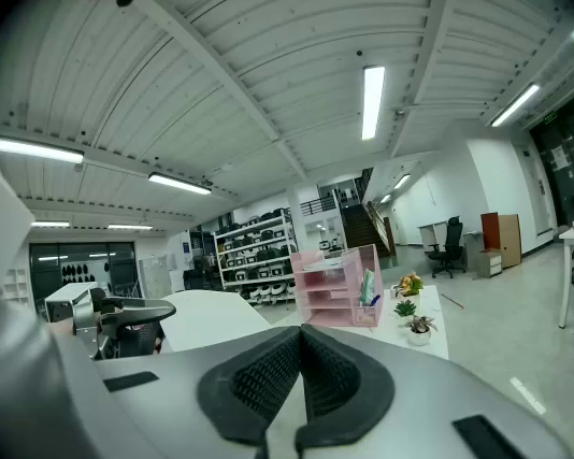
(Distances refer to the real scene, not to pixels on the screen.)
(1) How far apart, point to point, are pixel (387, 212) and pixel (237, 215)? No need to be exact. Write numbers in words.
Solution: Five hundred seventeen centimetres
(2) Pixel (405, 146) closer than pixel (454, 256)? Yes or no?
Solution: No
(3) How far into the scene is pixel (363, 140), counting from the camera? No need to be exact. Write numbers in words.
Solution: Two hundred seventy-one centimetres
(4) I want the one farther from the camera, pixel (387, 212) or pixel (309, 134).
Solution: Pixel (387, 212)
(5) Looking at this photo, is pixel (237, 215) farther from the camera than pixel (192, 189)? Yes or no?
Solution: Yes
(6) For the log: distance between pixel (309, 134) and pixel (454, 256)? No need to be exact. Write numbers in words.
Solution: Three hundred thirty centimetres
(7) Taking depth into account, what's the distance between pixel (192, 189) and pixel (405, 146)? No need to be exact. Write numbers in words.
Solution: Four hundred thirty-nine centimetres
